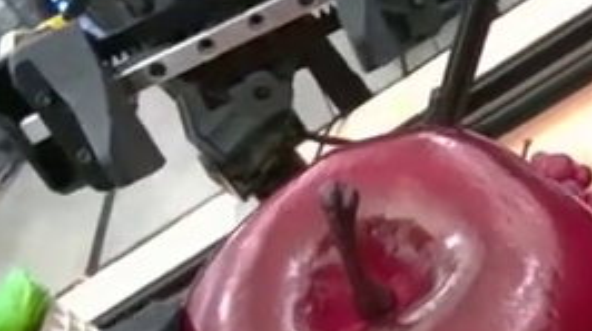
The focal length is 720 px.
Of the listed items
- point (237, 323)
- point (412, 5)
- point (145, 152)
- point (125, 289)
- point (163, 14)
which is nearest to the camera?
point (237, 323)

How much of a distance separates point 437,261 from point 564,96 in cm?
54.3

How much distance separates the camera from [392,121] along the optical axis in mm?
719

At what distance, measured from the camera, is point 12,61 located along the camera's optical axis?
255mm

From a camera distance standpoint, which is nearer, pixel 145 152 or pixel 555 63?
pixel 145 152

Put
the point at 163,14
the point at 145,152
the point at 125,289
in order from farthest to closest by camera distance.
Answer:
the point at 125,289
the point at 163,14
the point at 145,152

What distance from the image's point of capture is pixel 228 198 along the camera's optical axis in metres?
0.81

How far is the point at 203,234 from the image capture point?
790 millimetres

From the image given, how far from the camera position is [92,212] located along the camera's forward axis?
3.44 meters

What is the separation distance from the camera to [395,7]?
24.1 cm

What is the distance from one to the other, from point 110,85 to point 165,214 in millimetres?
2795

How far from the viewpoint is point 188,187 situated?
3.04 meters

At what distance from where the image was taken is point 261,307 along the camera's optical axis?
0.09 metres

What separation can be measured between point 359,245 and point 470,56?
501 mm

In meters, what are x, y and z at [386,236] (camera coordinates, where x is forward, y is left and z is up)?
(0.096, -0.012, -0.010)

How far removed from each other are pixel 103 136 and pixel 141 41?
0.07m

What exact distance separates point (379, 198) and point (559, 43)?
0.57 meters

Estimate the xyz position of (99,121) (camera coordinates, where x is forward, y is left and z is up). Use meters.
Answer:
(0.223, 0.059, 0.013)

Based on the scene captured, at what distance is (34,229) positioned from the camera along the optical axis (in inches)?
147.10

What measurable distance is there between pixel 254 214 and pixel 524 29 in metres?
0.64

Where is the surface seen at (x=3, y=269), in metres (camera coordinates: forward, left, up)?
(3.623, 1.429, -0.518)

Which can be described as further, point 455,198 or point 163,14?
point 163,14

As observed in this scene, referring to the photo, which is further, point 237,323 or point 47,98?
point 47,98
